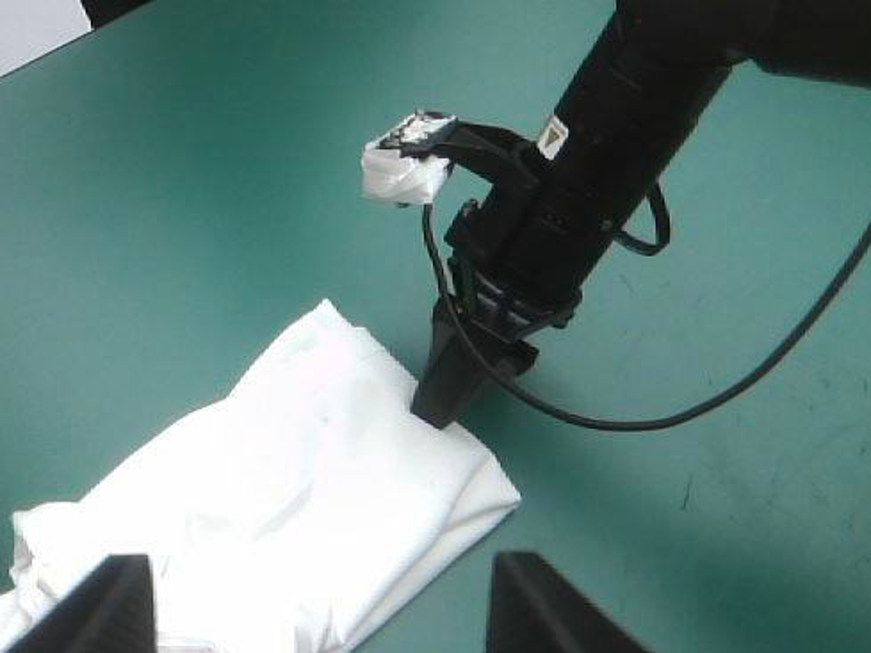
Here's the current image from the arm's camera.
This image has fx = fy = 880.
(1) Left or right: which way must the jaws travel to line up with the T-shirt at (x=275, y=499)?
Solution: Left!
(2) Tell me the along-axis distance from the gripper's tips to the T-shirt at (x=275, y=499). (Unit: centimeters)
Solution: Around 32.0 centimeters forward.
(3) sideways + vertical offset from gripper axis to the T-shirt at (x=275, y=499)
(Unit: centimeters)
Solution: It's 2.3 centimeters left and 15.4 centimeters down in the gripper's frame.
